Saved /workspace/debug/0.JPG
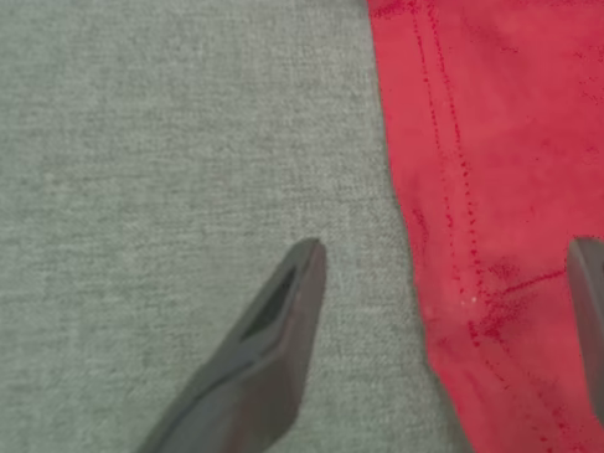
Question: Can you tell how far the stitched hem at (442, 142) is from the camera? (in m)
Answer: 0.142m

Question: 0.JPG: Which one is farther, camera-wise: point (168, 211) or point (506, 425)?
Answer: Point (168, 211)

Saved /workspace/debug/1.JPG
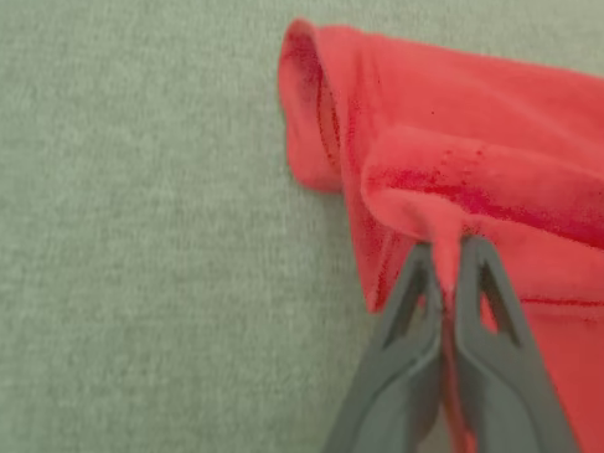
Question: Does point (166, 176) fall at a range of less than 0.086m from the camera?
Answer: No

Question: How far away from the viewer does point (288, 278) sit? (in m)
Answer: 0.152m

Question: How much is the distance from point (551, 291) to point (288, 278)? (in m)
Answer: 0.065m

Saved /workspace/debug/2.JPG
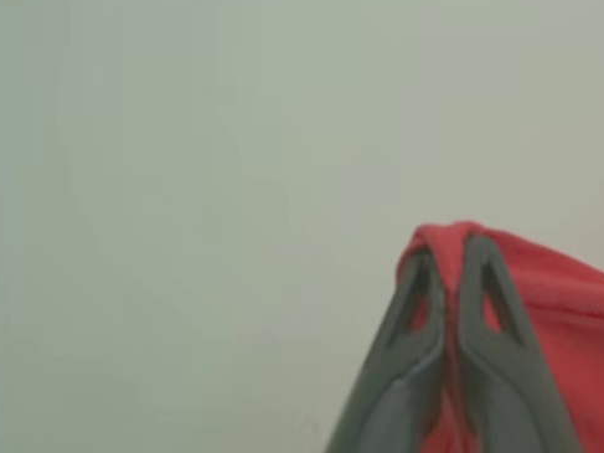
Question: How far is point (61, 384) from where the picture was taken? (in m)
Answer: 0.281m

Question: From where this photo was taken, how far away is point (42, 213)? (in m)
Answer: 0.277m

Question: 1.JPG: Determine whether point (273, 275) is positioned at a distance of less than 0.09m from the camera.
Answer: No

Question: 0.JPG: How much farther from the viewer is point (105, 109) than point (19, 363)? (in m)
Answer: 0.028m

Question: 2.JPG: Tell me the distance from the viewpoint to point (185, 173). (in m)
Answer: 0.304m

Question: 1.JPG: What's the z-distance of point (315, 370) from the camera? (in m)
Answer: 0.139m

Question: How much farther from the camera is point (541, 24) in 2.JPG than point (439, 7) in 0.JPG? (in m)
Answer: 0.169m

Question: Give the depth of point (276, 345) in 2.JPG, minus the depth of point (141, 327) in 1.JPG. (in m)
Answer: 0.140m

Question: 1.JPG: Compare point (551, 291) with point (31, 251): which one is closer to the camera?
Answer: Point (551, 291)

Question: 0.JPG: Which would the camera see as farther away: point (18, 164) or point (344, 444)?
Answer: Point (18, 164)

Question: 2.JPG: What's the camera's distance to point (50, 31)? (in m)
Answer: 0.341m

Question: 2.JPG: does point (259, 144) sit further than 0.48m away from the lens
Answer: No

